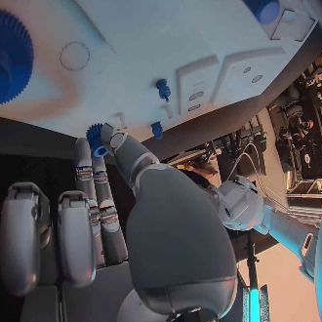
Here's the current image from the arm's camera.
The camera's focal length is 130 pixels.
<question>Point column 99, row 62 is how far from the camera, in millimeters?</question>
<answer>96 mm.</answer>
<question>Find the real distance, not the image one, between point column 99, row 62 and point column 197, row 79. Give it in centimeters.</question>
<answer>12 cm.</answer>
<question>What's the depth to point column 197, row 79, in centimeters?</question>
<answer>16 cm.</answer>
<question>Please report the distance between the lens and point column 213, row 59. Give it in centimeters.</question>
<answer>14 cm.</answer>
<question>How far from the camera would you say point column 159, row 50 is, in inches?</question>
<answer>4 in.</answer>
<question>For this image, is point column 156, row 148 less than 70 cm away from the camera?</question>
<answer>Yes.</answer>
